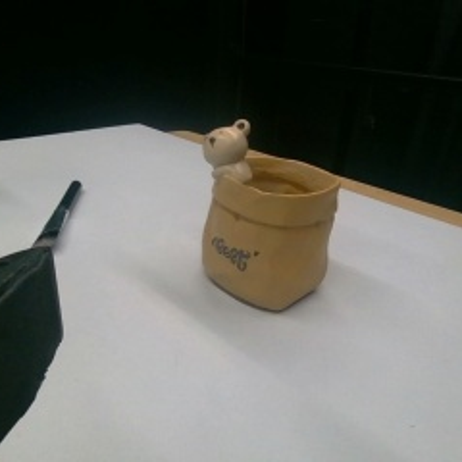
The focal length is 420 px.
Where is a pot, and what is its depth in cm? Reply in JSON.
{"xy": [270, 239], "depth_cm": 23.9}
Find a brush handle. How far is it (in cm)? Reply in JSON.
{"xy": [56, 216], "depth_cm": 34.7}
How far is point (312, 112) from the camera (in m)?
1.567
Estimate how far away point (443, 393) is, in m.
0.206
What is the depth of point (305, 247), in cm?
24.4
